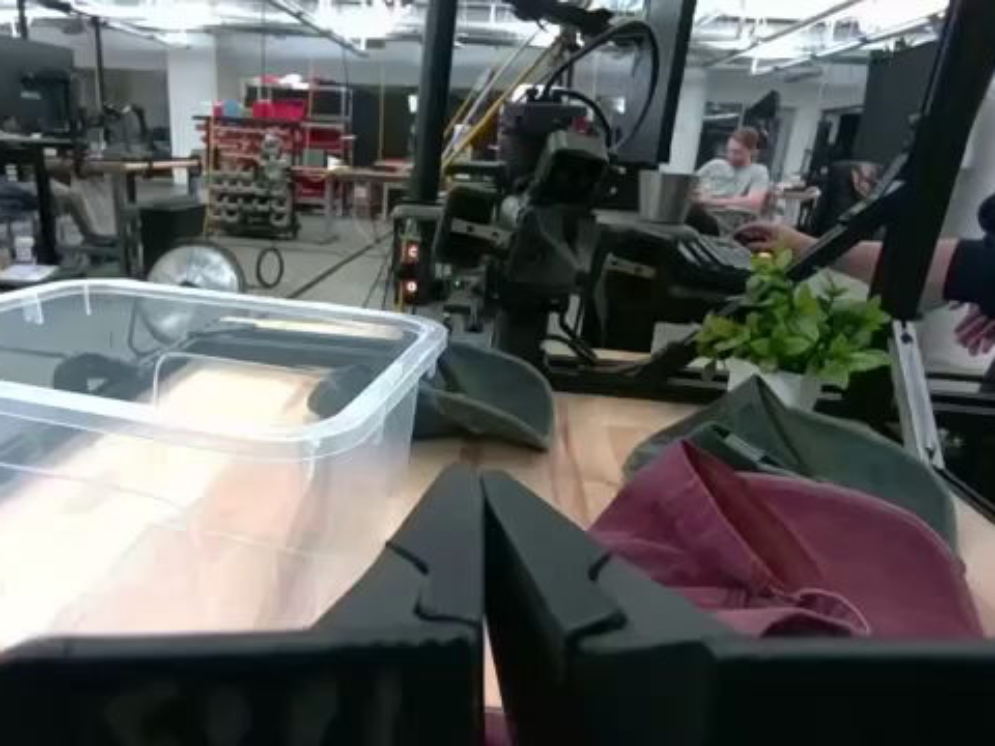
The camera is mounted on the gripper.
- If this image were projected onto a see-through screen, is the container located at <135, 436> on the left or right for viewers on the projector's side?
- left
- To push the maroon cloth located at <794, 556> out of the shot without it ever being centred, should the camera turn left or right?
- left
